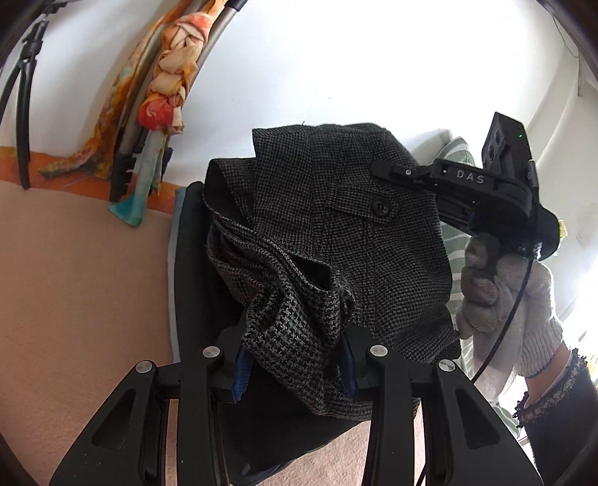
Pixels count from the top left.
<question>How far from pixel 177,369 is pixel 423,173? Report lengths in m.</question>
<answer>0.199</answer>
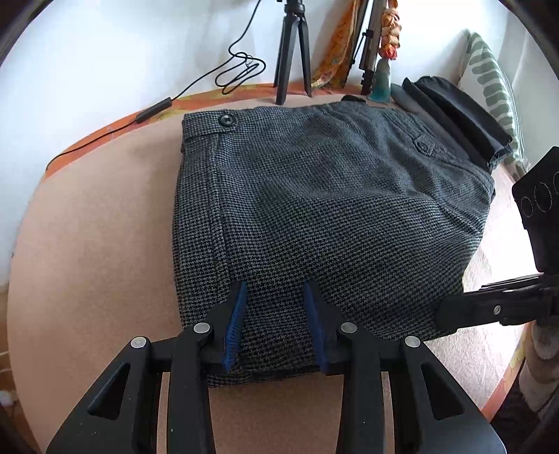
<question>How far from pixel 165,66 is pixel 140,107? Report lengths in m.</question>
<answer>0.093</answer>
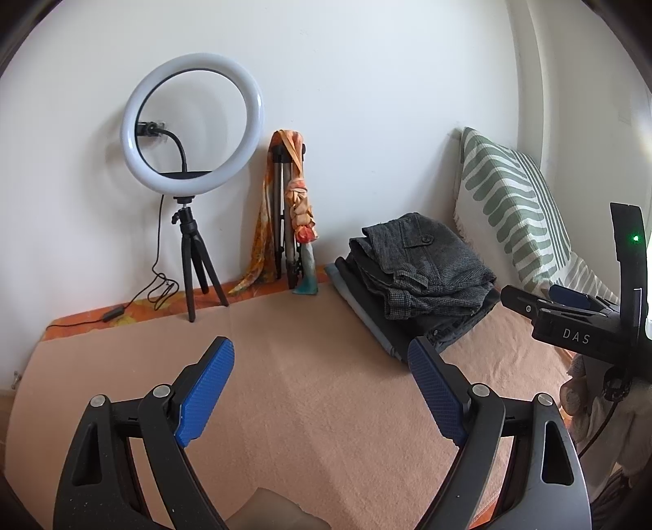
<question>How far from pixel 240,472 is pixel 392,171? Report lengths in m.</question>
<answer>0.691</answer>
